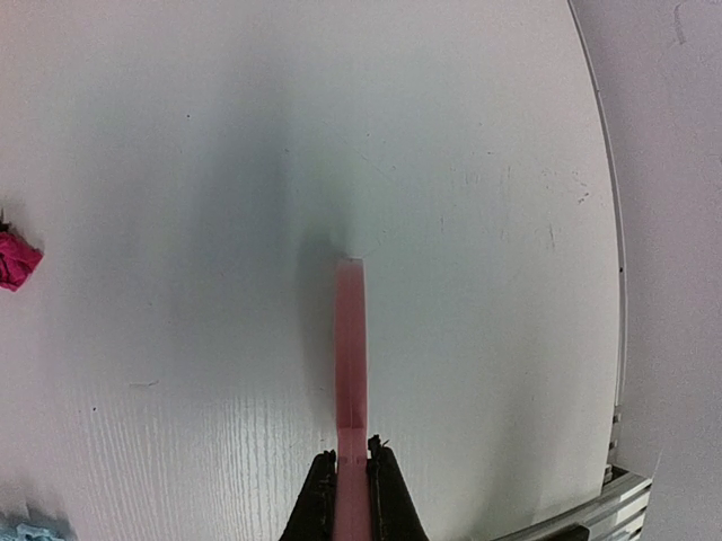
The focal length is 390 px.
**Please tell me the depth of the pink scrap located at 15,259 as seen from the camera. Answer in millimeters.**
168

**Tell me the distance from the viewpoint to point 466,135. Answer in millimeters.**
265

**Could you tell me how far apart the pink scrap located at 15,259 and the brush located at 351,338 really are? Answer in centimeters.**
21.2

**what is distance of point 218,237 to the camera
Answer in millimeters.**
214

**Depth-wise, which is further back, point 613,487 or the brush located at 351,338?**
point 613,487

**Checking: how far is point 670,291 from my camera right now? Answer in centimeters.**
27.8

